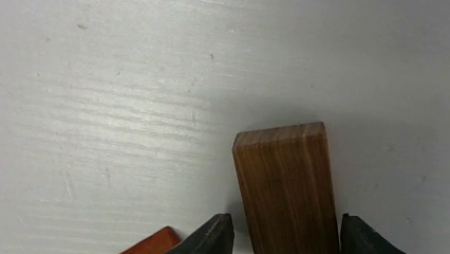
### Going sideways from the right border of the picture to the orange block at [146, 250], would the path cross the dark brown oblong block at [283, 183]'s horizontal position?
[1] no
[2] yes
[2] yes

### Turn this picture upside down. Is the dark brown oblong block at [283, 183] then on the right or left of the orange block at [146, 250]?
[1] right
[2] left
[2] left

